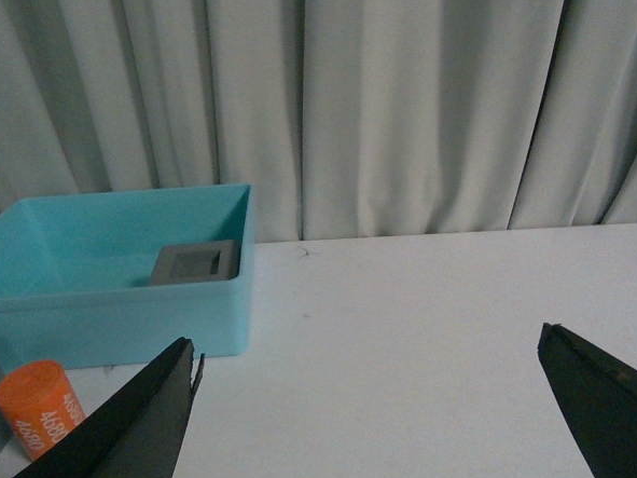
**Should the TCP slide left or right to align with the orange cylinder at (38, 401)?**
Easy: left.

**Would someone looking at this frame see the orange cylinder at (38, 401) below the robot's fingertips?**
Yes.

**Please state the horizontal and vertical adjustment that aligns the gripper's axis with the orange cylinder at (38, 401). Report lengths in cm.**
Shift 21.9cm to the left and 19.6cm down.

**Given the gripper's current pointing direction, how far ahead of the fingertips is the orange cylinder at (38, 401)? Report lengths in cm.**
About 14.4cm, forward only.

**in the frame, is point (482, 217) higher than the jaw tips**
Yes.

